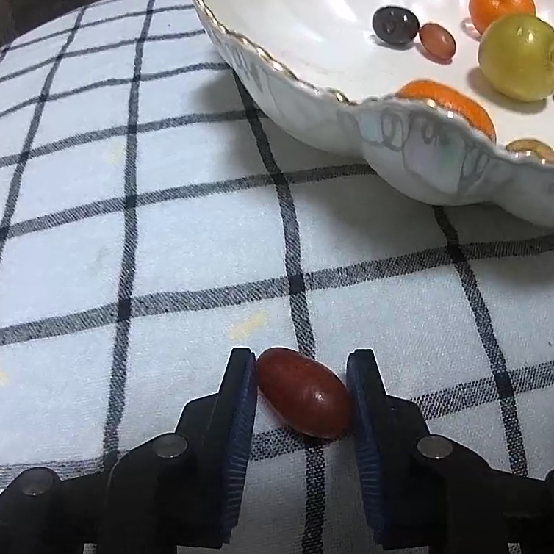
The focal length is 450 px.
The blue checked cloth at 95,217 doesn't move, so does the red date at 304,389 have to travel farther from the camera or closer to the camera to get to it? farther
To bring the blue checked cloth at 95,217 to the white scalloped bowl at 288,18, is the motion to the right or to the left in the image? right
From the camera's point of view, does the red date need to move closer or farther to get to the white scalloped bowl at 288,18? farther
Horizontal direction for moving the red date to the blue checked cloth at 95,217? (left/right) left
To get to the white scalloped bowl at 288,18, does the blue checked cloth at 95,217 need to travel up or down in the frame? up
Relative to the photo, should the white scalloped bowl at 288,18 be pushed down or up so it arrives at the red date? down
